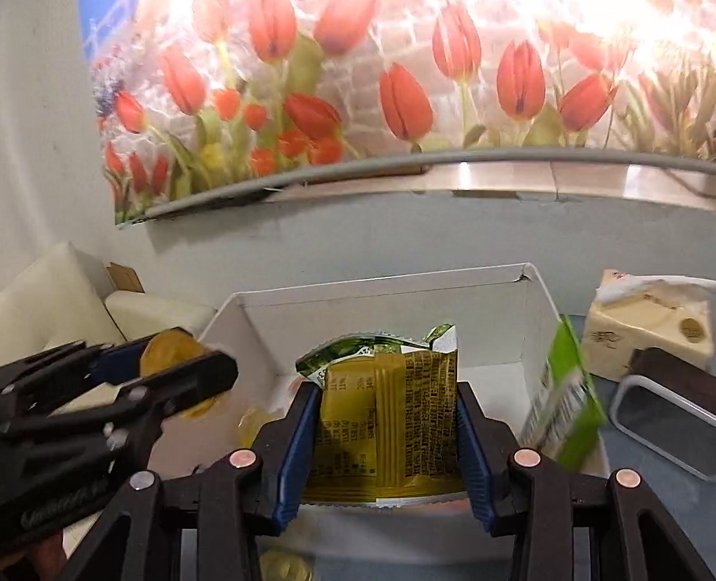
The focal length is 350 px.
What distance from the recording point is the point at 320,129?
440 mm

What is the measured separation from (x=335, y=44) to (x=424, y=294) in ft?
1.087

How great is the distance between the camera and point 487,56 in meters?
0.313

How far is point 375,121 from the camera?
0.410m

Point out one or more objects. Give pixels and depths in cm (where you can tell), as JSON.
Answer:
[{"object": "green carton", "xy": [565, 410], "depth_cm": 15.0}, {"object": "tissue pack", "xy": [650, 324], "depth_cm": 22.4}, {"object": "dark tray", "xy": [684, 421]}, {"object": "jelly cup", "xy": [169, 350], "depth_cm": 14.1}]

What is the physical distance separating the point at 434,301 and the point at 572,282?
0.846 ft

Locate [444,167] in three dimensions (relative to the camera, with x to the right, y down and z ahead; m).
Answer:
(0.133, -0.194, 0.516)

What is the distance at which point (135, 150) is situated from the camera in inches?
22.67

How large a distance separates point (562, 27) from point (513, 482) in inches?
16.97

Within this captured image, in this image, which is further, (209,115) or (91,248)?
(91,248)

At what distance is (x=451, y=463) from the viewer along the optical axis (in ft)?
0.328

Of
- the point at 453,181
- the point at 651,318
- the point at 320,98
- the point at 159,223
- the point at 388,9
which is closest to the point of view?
the point at 651,318

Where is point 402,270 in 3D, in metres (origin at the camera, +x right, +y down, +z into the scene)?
(0.068, -0.031, 0.540)

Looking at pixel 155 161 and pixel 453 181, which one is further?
pixel 155 161

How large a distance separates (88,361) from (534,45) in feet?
1.559

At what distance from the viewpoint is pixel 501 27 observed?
28.4cm

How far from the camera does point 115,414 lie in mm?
91

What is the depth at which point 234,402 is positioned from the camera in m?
0.313
